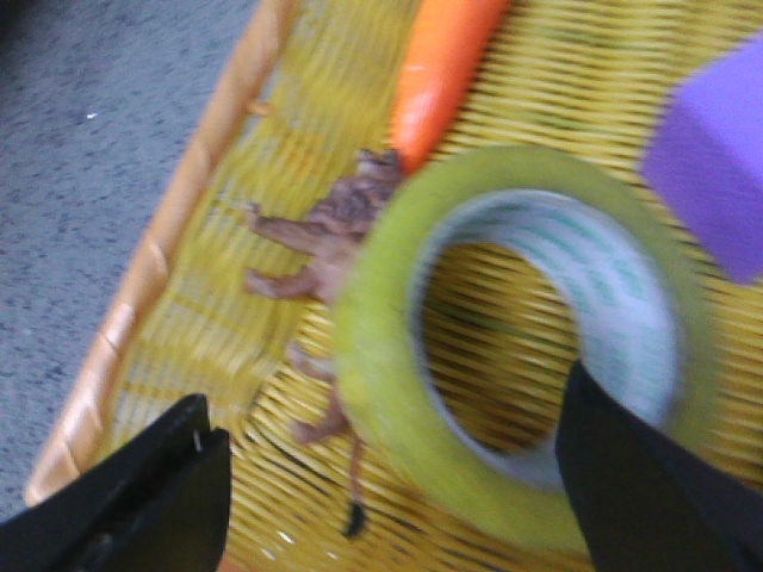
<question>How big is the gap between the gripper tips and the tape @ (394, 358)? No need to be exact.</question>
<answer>Roughly 0.04 m.</answer>
